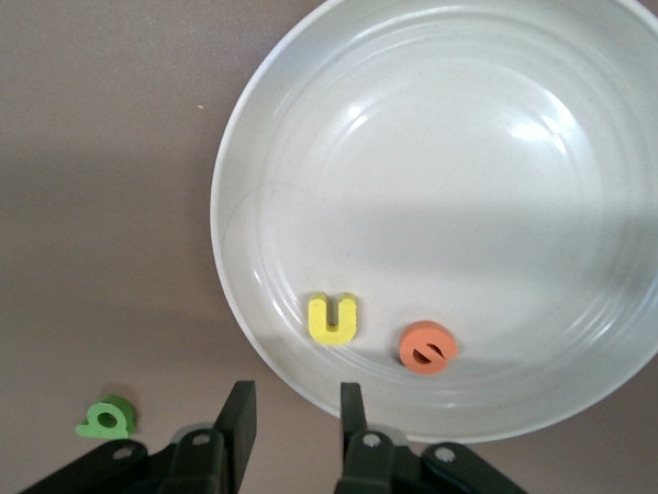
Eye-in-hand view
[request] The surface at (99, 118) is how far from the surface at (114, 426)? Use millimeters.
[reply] ~168 millimeters
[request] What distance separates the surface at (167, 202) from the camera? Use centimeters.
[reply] Roughly 20.6 centimeters from the viewpoint.
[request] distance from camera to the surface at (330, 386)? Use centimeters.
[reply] It's 20.2 centimeters away.
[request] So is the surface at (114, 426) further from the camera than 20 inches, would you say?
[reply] Nope
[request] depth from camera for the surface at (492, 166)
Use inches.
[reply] Close to 7.2 inches.
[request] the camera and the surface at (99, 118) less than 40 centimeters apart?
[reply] Yep
